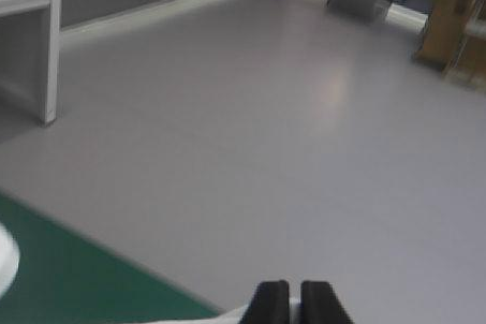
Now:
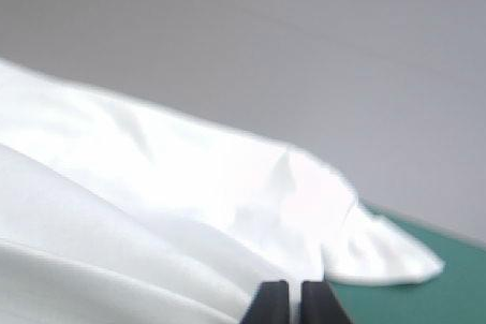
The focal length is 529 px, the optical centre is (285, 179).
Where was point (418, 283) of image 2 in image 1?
out of view
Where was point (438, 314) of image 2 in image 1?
out of view
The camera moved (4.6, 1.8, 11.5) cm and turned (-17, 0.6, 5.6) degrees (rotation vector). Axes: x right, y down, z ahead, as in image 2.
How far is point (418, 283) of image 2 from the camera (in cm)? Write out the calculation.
Match in image 1: out of view, so can't triangulate
Depth ≈ 49.4 cm
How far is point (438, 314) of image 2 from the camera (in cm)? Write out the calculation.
Match in image 1: out of view, so can't triangulate
Depth ≈ 47.3 cm
